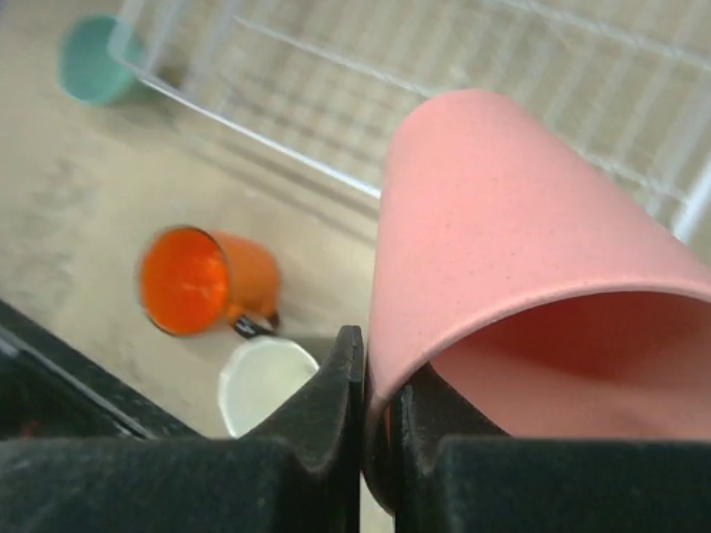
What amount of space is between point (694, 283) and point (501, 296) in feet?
0.101

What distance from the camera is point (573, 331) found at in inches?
6.53

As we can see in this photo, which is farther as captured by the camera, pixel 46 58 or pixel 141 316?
pixel 46 58

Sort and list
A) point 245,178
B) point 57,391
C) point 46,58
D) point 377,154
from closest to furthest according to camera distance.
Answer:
point 377,154, point 245,178, point 57,391, point 46,58

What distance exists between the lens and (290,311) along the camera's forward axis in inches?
19.88

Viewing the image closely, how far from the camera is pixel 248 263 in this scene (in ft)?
1.517

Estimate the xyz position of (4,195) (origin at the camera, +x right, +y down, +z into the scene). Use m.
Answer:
(-0.396, -0.080, 0.646)

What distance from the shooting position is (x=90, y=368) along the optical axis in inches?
23.13

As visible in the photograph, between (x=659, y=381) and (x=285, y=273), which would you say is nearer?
(x=659, y=381)

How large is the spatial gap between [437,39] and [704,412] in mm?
411

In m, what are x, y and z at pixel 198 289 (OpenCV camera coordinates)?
(-0.143, 0.021, 0.517)

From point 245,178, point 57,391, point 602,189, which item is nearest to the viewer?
point 602,189

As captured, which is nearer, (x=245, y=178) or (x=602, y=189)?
(x=602, y=189)

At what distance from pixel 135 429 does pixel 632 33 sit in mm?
566

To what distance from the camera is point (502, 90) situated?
44.6 cm

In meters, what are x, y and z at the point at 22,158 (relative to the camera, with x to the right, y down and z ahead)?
(-0.373, -0.121, 0.639)

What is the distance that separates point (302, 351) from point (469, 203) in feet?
0.874

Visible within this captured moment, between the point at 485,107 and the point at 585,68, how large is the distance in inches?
11.39

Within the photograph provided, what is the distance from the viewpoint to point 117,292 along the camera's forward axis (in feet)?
1.899

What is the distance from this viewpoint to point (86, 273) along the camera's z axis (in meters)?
0.595

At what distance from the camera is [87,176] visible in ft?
1.975

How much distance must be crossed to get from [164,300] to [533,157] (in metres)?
0.396

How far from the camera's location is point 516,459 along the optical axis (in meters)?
0.033
